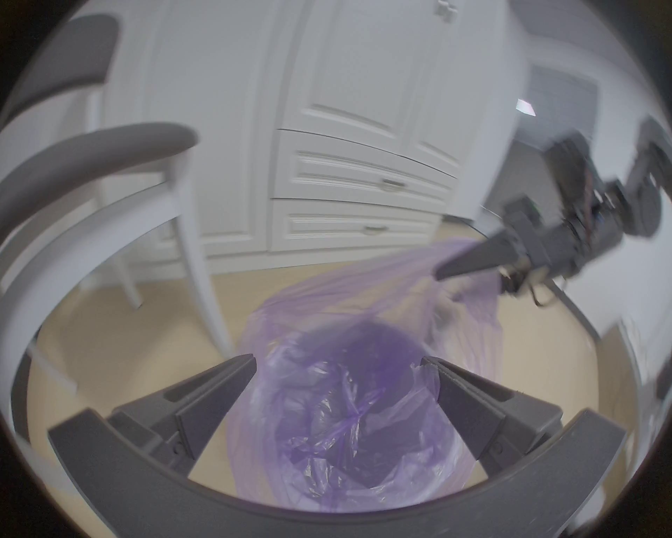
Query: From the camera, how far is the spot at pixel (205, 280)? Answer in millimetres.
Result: 228 millimetres
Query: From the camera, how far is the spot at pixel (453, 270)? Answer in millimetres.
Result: 137 millimetres
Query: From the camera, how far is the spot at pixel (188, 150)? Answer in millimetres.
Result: 135 millimetres
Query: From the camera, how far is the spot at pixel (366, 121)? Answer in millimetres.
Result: 416 millimetres
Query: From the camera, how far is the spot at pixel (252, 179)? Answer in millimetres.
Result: 419 millimetres
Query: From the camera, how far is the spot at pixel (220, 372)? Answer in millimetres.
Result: 66 millimetres
